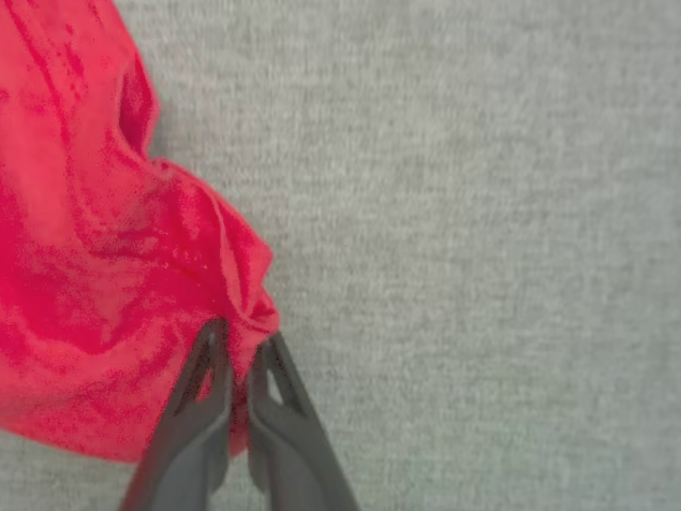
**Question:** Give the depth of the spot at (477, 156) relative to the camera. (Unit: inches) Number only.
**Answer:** 4.9

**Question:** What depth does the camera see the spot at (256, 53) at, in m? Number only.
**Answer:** 0.116

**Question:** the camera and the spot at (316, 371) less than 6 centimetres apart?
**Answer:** no

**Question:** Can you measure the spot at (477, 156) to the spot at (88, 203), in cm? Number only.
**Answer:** 8.3

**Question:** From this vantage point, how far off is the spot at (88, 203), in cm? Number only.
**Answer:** 10.0

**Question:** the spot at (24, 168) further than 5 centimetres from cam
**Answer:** yes

